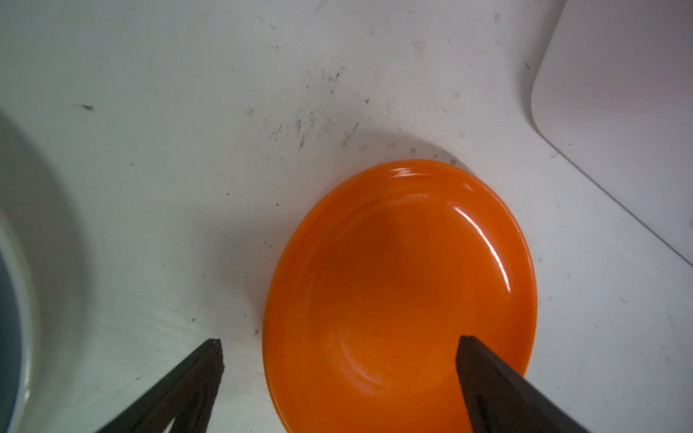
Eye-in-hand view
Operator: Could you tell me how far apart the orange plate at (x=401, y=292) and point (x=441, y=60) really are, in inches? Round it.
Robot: 5
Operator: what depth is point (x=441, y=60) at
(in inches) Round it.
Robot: 6
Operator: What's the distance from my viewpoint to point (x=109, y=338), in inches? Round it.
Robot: 4
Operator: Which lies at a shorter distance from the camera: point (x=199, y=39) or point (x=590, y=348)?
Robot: point (x=199, y=39)
